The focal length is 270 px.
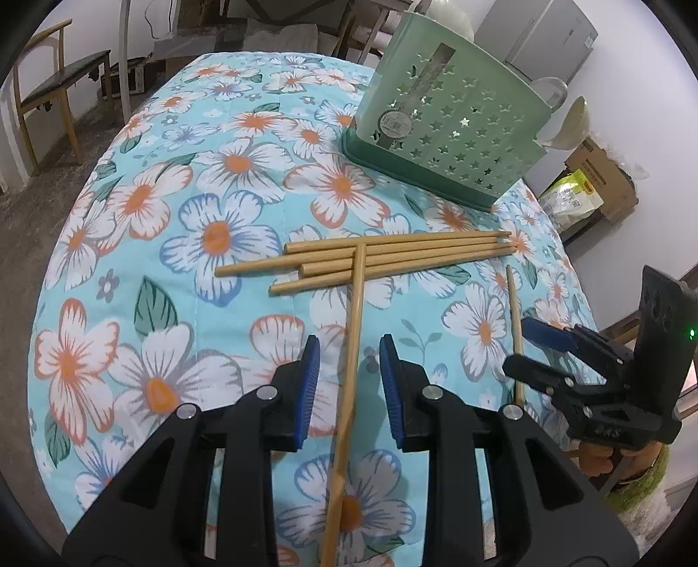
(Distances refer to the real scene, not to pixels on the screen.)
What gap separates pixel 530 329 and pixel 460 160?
16.1cm

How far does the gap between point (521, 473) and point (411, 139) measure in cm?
22.5

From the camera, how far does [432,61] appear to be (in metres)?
0.135

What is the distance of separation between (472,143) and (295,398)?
0.228 m

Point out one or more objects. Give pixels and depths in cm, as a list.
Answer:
- green star-punched utensil basket (449,131): 18.6 cm
- round table (131,244): 11.2 cm

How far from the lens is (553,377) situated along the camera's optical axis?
124mm

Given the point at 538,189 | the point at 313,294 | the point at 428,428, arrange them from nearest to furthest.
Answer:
the point at 428,428
the point at 313,294
the point at 538,189

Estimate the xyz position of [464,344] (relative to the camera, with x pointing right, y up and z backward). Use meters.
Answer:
(0.074, -0.043, -0.160)

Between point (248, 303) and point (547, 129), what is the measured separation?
0.281 meters

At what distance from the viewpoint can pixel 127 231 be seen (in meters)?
0.113

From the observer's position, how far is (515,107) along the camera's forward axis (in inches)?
6.00

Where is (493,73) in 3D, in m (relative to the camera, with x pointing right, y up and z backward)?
(0.103, 0.148, -0.131)

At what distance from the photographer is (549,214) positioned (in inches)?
46.53

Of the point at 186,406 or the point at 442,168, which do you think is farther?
the point at 442,168

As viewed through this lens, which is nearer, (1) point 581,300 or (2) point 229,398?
(2) point 229,398

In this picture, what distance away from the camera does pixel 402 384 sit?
0.082 metres

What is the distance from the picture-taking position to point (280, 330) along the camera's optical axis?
0.125 metres

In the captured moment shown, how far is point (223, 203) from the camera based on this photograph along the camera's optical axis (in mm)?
144
